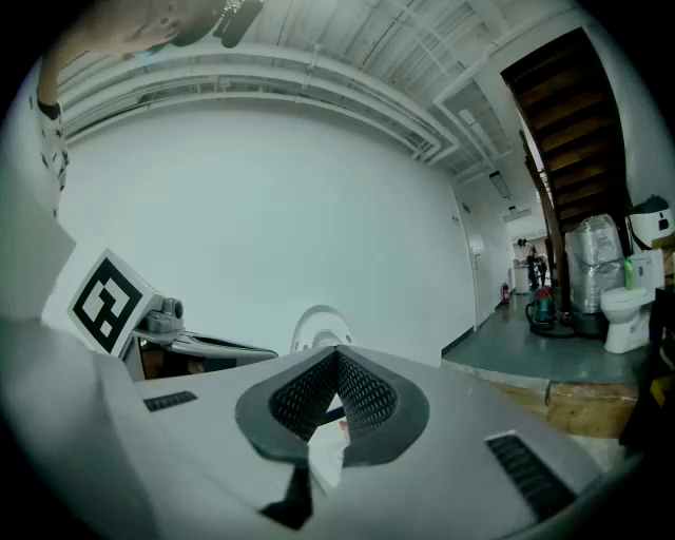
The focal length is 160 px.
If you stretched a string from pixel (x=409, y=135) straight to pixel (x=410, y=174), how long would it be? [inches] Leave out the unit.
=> 21.3
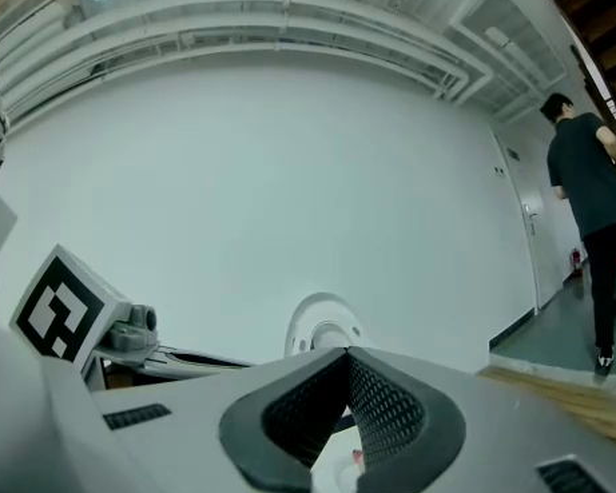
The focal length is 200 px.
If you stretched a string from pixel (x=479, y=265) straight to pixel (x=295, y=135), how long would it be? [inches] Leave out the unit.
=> 59.1
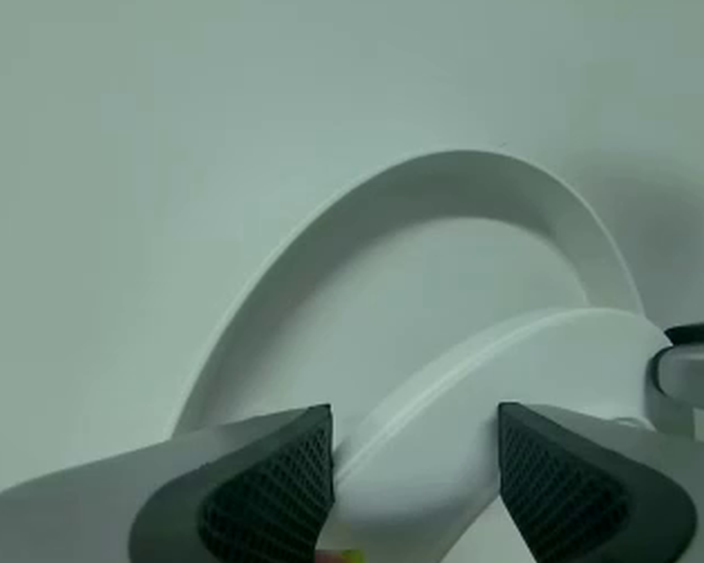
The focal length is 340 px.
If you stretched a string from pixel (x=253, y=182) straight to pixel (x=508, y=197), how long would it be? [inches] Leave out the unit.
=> 7.1
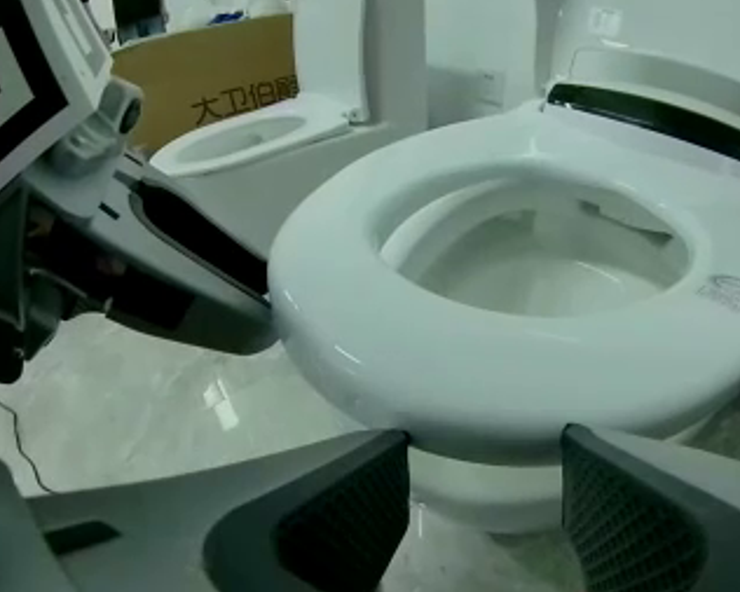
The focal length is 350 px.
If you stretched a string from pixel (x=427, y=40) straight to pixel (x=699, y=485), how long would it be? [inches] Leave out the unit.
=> 42.4
